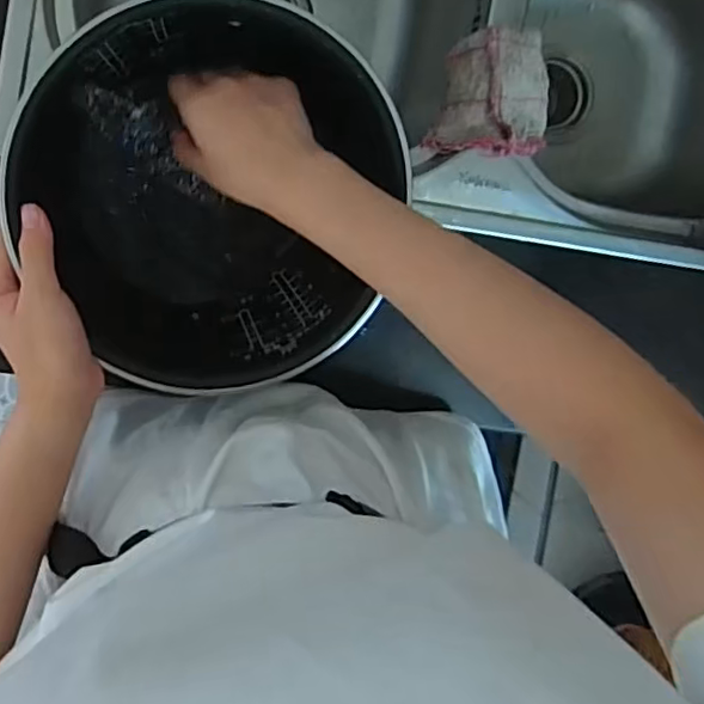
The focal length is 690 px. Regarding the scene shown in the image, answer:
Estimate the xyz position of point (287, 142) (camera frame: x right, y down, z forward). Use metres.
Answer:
(-0.038, -0.123, 0.390)

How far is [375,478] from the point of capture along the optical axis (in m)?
0.447

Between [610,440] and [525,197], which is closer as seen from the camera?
[610,440]

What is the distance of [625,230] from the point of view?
24.92 inches

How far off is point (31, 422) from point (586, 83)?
0.667 meters

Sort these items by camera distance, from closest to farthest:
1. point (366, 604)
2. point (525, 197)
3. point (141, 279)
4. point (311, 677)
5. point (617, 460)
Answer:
point (311, 677) < point (366, 604) < point (617, 460) < point (141, 279) < point (525, 197)

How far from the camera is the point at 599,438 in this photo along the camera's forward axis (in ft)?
1.136

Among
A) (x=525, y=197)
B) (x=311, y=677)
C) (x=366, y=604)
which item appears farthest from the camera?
(x=525, y=197)

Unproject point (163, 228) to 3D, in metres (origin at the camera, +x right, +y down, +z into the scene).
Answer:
(-0.139, -0.091, 0.487)

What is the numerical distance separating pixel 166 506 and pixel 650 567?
0.768 ft

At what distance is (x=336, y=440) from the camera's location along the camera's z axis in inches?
17.87

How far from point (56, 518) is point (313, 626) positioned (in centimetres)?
21.5

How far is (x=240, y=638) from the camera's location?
26.7 centimetres

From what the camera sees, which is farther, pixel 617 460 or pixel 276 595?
pixel 617 460

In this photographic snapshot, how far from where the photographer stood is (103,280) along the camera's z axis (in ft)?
1.523

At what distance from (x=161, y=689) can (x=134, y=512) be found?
0.571 feet

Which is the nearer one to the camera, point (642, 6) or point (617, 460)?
point (617, 460)

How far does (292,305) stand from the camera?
0.497 meters

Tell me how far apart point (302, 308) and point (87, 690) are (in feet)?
0.934

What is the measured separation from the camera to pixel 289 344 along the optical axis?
1.493ft

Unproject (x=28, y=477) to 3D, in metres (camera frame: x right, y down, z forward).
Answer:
(-0.173, 0.065, 0.367)

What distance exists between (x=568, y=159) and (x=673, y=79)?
127 millimetres

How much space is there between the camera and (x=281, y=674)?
25.2cm
